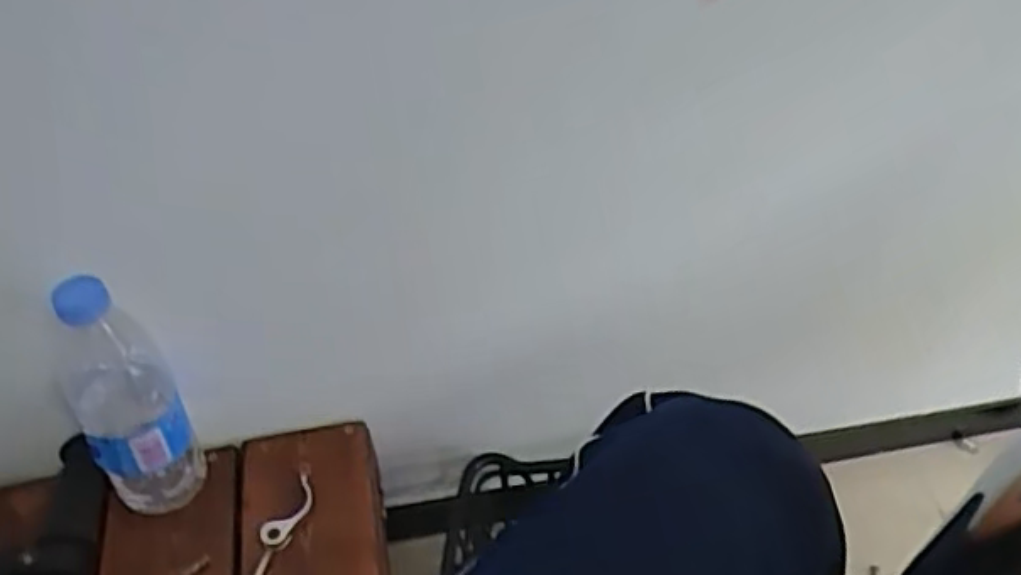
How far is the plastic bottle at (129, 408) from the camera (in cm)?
64.2
